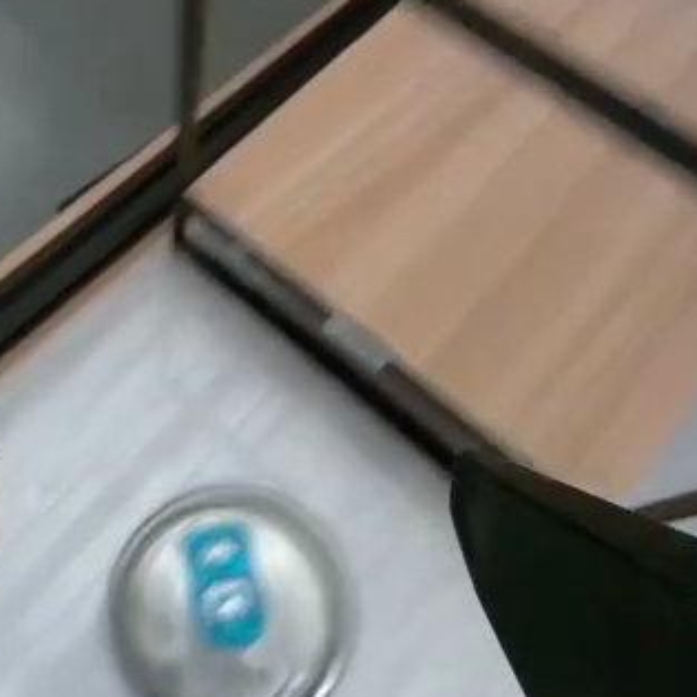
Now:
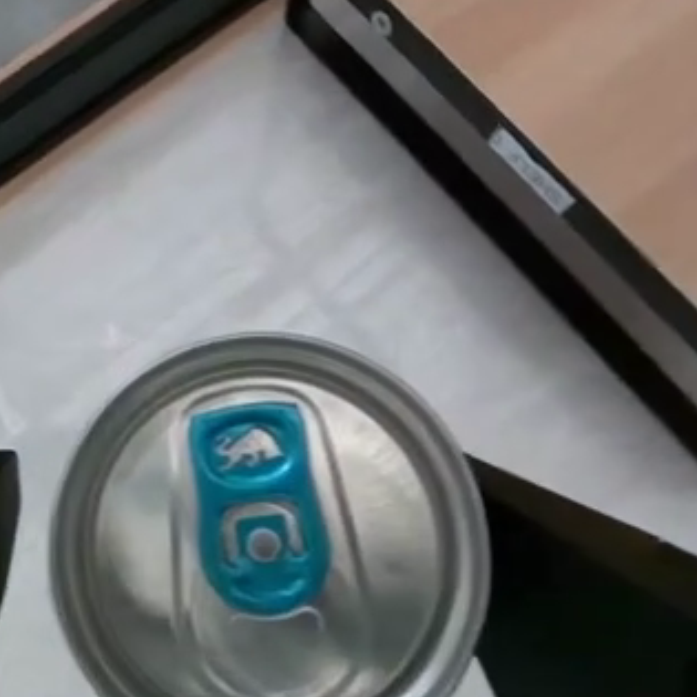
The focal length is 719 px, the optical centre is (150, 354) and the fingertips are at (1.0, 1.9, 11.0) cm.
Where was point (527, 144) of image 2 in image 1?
[355, 322]
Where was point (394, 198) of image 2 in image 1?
[269, 362]
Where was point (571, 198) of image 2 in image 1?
[387, 357]
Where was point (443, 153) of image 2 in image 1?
[298, 329]
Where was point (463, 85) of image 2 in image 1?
[306, 287]
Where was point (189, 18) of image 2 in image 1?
[97, 253]
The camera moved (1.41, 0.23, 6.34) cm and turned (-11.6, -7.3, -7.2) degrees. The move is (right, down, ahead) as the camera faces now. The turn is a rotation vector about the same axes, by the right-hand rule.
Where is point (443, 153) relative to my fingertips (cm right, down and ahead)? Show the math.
In image 1: (298, 329)
Lens distortion: small
With the camera's turn undone = (298, 329) rotated by (11.6, 7.3, 7.2) degrees = (414, 203)
Parallax in y = 203 - 153 = 50 px
Pixels from centre = 203 - 354 = -151 px
Depth = (focal length * move down - pixels from centre * move ahead) / parallax = (719 * 0.23 - (-151) * 6.34) / 50 = (165.37 - (-957.34)) / 50 = 1122.71 / 50 = 22.5 cm
Right of the camera = (x - centre x) * depth / focal length = (443 - 150) * 22.5 / 719 = 9.2 cm
Down from the camera = (y - centre y) * depth / focal length = (153 - 354) * 22.5 / 719 = -6.3 cm
From the fingertips = (right, down, depth) - fingertips = (9.2, -6.3, 22.5) - (1.0, 1.9, 11.0) = (8.2, -8.2, 11.5) cm
Between the fingers? no
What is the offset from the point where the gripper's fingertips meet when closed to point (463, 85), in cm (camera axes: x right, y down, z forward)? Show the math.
In image 1: (306, 287)
Lens distortion: small
With the camera's turn undone = (306, 287) rotated by (11.6, 7.3, 7.2) degrees = (431, 158)
Parallax in y = 158 - 85 = 73 px
Pixels from centre = 158 - 354 = -196 px
Depth = (focal length * move down - pixels from centre * move ahead) / parallax = (719 * 0.23 - (-196) * 6.34) / 73 = (165.37 - (-1242.64)) / 73 = 1408.01 / 73 = 19.3 cm
Right of the camera ~ 8.5 cm
Down from the camera ~ -7.3 cm
From the fingertips = (right, down, depth) - fingertips = (8.5, -7.3, 19.3) - (1.0, 1.9, 11.0) = (7.5, -9.2, 8.3) cm
Between the fingers? no
